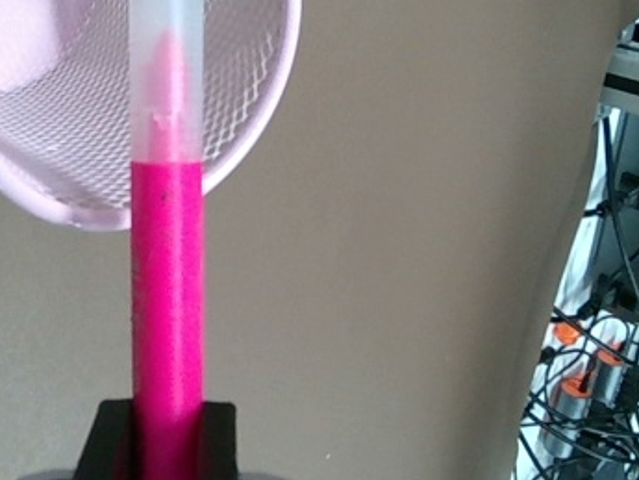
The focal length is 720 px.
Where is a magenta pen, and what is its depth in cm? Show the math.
Location: (165, 8)
Opposite edges: (132, 296), (202, 296)
Size in pixels = 202 − 132 = 70 px
Physical size ≈ 1.4 cm
Distance = focal length × physical size ÷ size in pixels = 720 × 1.4 ÷ 70 = 14.4 cm
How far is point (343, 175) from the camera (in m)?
0.386
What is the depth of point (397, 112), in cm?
39.6
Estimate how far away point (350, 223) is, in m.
0.407
